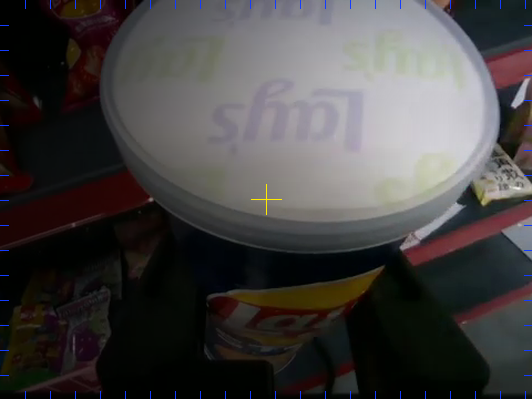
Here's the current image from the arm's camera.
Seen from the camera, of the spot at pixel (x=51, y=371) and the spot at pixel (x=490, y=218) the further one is the spot at pixel (x=490, y=218).
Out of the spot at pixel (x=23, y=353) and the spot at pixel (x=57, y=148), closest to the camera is the spot at pixel (x=57, y=148).
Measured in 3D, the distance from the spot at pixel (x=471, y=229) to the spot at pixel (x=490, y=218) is 51 millimetres.
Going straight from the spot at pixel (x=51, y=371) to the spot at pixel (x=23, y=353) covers 78 millimetres.
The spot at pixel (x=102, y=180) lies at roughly 365 millimetres from the camera.
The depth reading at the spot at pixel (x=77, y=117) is 464 millimetres.
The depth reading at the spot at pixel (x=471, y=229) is 796 millimetres.
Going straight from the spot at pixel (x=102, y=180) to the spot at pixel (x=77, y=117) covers 155 millimetres.
